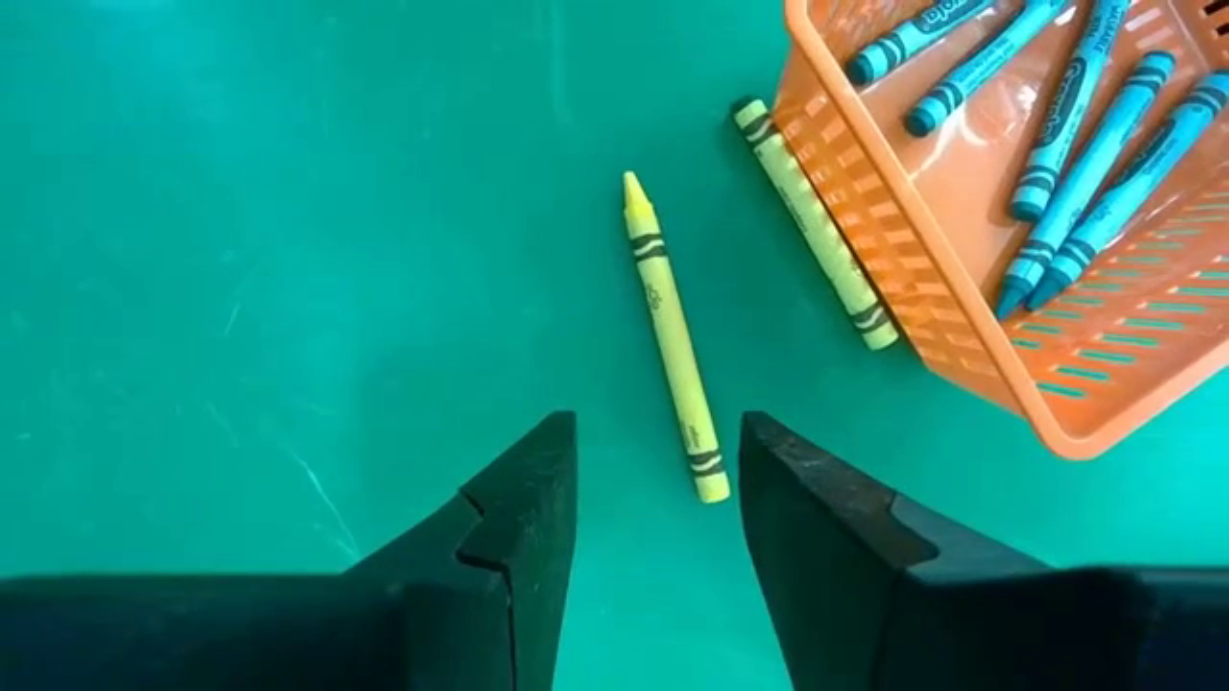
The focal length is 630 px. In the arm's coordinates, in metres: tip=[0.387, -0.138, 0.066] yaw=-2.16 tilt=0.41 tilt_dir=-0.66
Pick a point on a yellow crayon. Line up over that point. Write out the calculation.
Yellow crayon: at (711, 478)
Where the gripper would land: (641, 420)
Error right in the picture ~ 0.019 m
Error up in the picture ~ -0.015 m
Picture right, in the arm's axes = (cos(yaw), sin(yaw)) = (cos(-2.16), sin(-2.16)) = (-0.556, -0.831)
Picture up, in the arm's axes = (-sin(yaw), cos(yaw)) = (0.831, -0.556)
Move = error right * picture right + error up * picture up = 0.019 * (-0.556, -0.831) + (-0.015) * (0.831, -0.556) = (-0.023, -0.007) m
New position = tip + move = (0.387, -0.138) + (-0.023, -0.007) = (0.364, -0.145) m
Distance to move = sqrt((-0.023)**2 + (-0.007)**2) = 0.024 m
Already lined up (within 0.02 m)? 0.024 >= 0.02, so no
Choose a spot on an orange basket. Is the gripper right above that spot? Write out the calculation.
Orange basket: at (1099, 357)
Where the gripper would land: (641, 420)
Error right in the picture ~ 0.104 m
Error up in the picture ~ 0.017 m
Picture right, in the arm's axes = (cos(yaw), sin(yaw)) = (cos(-2.16), sin(-2.16)) = (-0.556, -0.831)
Picture up, in the arm's axes = (-sin(yaw), cos(yaw)) = (0.831, -0.556)
Move = error right * picture right + error up * picture up = 0.104 * (-0.556, -0.831) + 0.017 * (0.831, -0.556) = (-0.044, -0.096) m
New position = tip + move = (0.387, -0.138) + (-0.044, -0.096) = (0.343, -0.234) m
Distance to move = sqrt((-0.044)**2 + (-0.096)**2) = 0.106 m
Lined up (within 0.02 m)? 0.106 >= 0.02, so no
